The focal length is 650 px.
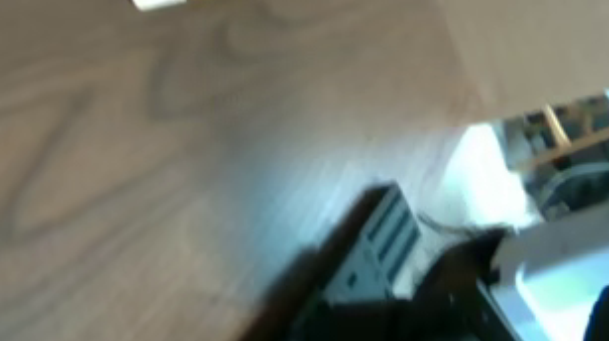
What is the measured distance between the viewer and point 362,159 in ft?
2.061

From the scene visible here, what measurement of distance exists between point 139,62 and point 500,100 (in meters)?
0.625

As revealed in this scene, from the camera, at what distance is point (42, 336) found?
31.9cm

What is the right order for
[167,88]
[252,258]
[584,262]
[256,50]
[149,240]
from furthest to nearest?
[256,50] → [252,258] → [167,88] → [149,240] → [584,262]

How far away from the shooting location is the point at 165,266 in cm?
39.8

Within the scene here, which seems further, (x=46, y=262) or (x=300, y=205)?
(x=300, y=205)

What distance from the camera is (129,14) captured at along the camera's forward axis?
0.414m

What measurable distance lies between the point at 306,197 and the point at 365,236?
6.3cm

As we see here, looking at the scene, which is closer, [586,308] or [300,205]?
[586,308]

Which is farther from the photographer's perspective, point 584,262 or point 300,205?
point 300,205

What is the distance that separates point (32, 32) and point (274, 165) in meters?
0.224

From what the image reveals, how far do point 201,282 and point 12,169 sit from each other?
149mm

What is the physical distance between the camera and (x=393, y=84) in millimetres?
724

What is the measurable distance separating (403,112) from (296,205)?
24.8cm

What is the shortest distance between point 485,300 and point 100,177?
222mm

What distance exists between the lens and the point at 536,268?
36.0 centimetres

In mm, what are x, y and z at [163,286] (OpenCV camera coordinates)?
(-87, 71, 393)

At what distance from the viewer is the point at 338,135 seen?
604 millimetres

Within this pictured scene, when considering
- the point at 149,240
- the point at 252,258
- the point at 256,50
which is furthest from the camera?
the point at 256,50

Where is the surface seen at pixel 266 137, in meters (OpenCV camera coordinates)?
(-0.031, -0.026, 0.513)

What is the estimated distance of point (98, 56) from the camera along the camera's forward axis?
38.4 centimetres

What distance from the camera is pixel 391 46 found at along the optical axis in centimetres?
74.2

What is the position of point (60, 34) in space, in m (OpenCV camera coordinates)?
(-0.146, -0.081, 0.363)
